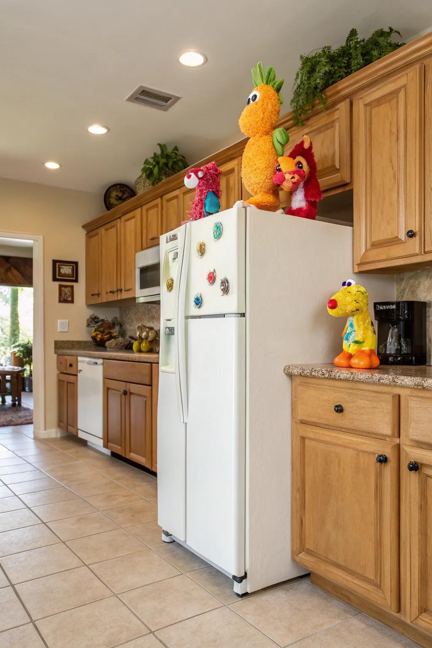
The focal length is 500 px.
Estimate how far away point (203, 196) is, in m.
2.354
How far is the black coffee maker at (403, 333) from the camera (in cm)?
221.9
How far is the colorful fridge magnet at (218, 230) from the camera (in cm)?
205.5
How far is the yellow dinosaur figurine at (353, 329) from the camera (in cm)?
201.6
